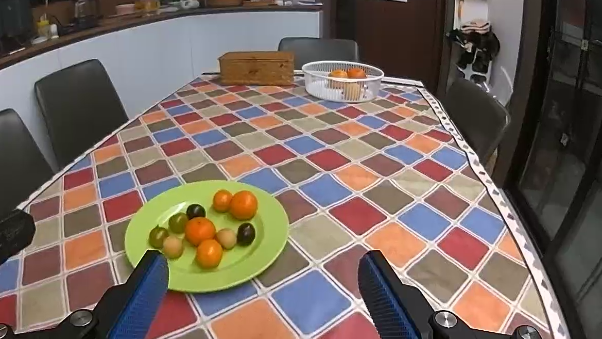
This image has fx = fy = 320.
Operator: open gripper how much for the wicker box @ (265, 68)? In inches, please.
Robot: Probably around 4.4 inches.
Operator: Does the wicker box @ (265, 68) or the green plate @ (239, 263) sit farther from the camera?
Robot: The wicker box is the farther one.
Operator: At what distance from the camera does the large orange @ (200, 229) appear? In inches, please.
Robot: I'd say 15.3 inches.
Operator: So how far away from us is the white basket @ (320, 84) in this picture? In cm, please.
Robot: 90.1 centimeters, roughly.
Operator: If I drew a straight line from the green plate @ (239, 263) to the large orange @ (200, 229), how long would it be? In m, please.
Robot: I get 0.067 meters.
